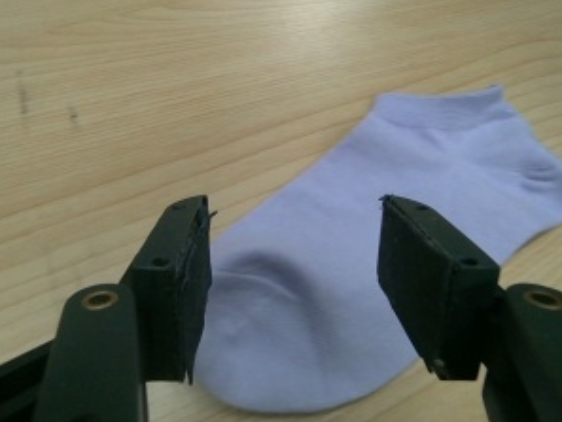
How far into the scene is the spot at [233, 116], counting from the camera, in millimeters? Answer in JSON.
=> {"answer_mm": 194}
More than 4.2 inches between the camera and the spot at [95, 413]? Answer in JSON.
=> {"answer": false}
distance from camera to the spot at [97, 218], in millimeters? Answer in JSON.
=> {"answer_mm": 161}
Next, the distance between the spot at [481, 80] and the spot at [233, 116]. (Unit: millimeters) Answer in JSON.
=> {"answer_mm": 135}
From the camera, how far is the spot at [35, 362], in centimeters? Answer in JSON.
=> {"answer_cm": 6.3}
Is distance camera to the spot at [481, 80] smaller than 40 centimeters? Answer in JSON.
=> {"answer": true}
